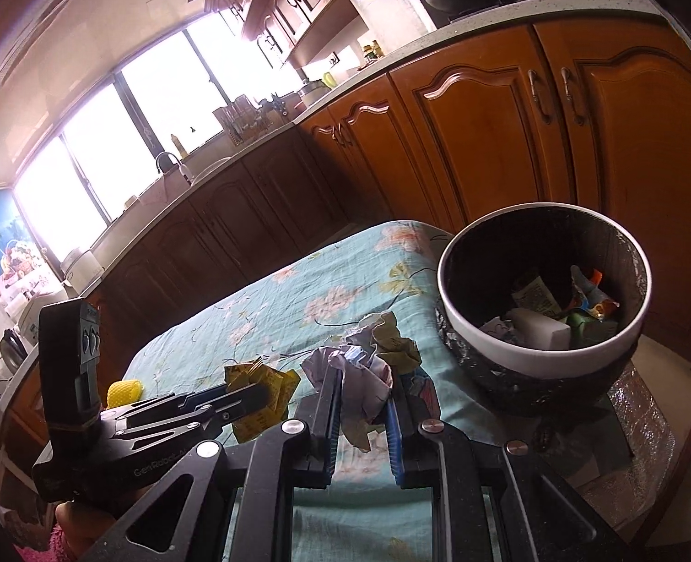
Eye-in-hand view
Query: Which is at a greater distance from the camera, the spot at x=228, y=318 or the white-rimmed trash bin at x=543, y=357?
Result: The spot at x=228, y=318 sits farther back.
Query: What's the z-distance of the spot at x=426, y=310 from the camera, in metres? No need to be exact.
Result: Looks like 0.27 metres.
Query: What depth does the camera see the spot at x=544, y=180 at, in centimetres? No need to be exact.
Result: It's about 50 centimetres away.
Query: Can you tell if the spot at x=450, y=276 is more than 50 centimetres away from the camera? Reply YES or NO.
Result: NO
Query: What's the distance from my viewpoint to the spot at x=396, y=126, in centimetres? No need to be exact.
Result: It's about 82 centimetres away.
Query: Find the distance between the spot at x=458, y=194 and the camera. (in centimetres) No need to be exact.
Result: I'd say 82 centimetres.
